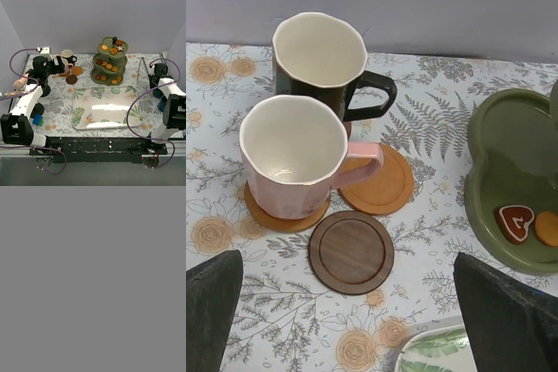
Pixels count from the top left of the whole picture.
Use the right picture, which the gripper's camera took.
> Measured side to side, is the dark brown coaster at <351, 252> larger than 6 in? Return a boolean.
false
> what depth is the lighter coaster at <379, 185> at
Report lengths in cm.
41.7 cm or so.
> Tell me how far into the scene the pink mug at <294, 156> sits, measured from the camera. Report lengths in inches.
Depth: 14.5 in.
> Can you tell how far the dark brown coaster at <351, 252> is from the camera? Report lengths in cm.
38.6 cm from the camera.
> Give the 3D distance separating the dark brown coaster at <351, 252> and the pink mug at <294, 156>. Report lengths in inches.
approx 4.5 in
